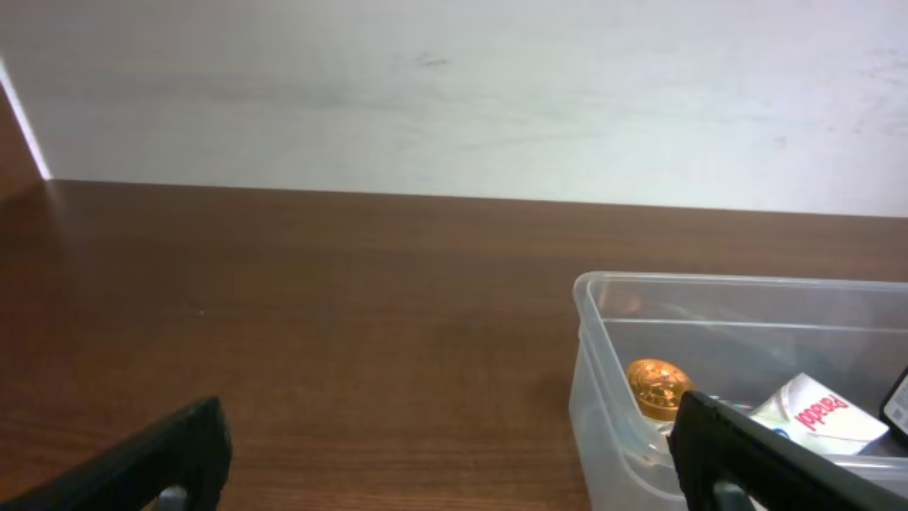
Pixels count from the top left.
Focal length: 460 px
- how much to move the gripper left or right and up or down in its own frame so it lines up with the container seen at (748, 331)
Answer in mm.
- Move 184 mm right and 96 mm down.
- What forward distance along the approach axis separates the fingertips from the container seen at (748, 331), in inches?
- I'd say 6.6 in.
